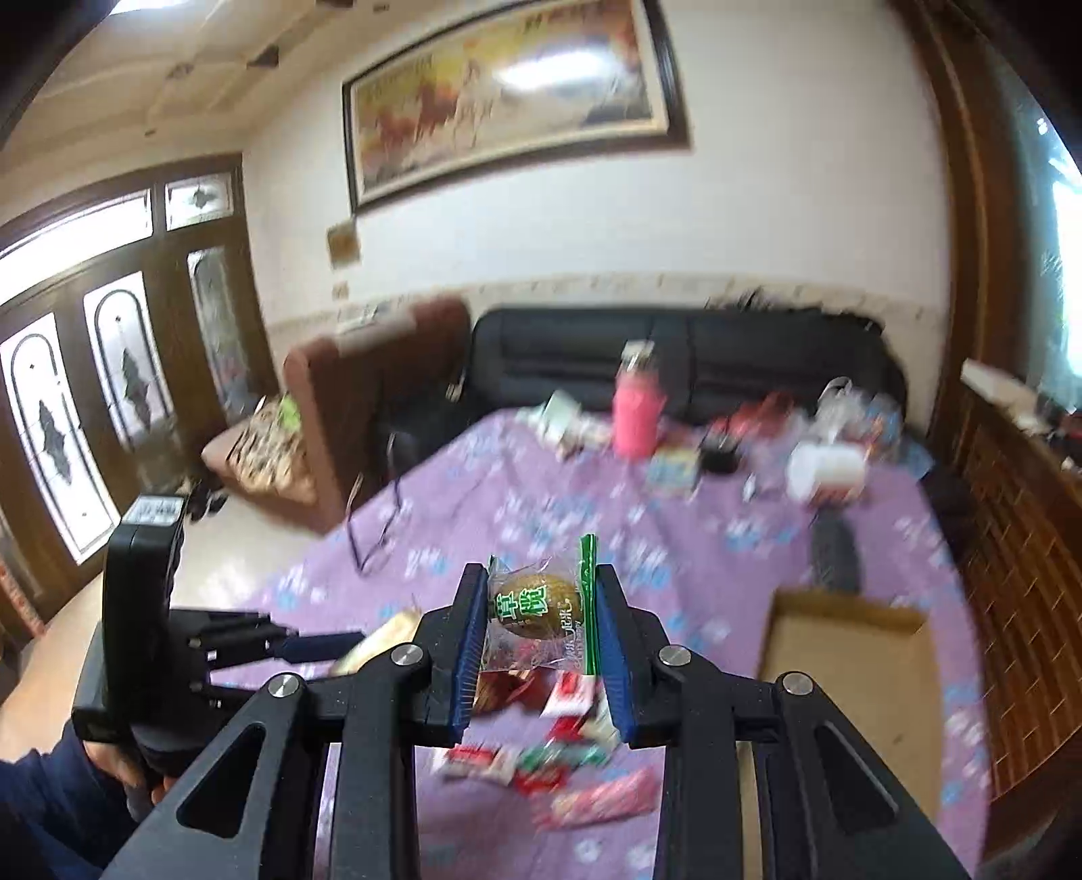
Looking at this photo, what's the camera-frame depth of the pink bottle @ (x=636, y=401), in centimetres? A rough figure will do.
roughly 66 cm

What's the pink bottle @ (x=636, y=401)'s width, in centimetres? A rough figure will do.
roughly 9 cm

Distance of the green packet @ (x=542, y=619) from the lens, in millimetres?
roughly 111 mm

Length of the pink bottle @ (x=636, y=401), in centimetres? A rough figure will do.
roughly 20 cm

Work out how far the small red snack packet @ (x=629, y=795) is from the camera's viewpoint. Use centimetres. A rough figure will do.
roughly 24 cm

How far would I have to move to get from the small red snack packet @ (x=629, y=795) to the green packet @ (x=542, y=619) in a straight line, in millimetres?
roughly 249 mm

